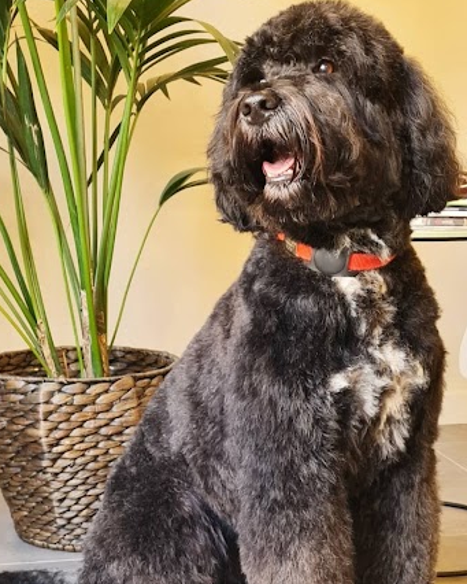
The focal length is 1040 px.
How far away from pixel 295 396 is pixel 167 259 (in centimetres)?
168

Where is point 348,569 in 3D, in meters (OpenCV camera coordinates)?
(0.18, 0.44, 1.63)

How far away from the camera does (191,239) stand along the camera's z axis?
128 inches

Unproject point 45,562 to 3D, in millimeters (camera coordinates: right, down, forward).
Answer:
(-428, 616, 2351)

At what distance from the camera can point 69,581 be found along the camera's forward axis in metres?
2.09

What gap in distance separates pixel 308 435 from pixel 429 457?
286mm

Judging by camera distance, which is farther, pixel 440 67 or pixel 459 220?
pixel 440 67

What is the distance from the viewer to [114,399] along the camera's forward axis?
2.30 meters

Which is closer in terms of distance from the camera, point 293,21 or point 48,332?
point 293,21

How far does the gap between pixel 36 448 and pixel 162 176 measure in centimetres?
114

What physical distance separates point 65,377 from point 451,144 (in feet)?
3.85

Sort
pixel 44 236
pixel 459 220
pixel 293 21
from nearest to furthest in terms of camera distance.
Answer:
pixel 293 21 → pixel 459 220 → pixel 44 236

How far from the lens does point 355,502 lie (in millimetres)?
1758

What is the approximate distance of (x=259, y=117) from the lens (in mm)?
1478

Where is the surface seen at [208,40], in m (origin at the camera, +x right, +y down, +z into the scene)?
(-0.05, -0.54, 2.27)

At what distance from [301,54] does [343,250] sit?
0.30 meters

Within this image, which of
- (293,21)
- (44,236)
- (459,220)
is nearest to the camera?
(293,21)

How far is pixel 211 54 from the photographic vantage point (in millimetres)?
3174

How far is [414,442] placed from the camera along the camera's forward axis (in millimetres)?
1740

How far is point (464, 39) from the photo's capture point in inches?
132

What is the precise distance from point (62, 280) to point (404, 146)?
5.78 ft

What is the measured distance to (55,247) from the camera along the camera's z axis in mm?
3157

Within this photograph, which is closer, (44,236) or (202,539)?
(202,539)
